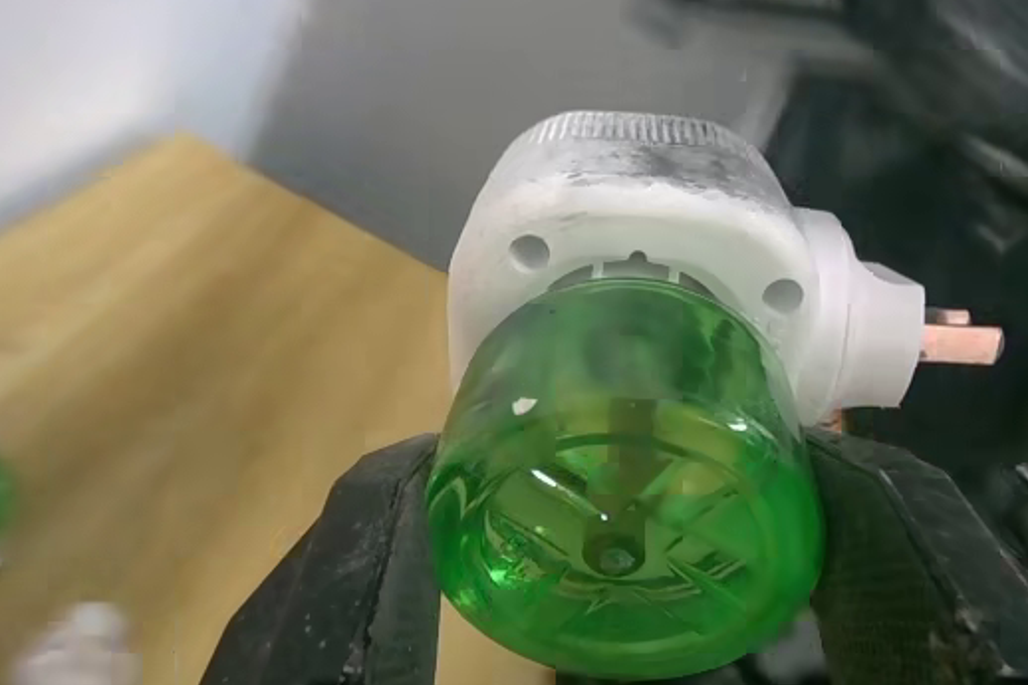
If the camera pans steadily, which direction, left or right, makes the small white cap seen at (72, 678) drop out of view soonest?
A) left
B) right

B

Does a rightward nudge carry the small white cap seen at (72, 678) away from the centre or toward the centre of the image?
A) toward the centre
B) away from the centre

A

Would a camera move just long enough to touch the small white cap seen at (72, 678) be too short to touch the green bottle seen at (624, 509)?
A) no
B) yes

A

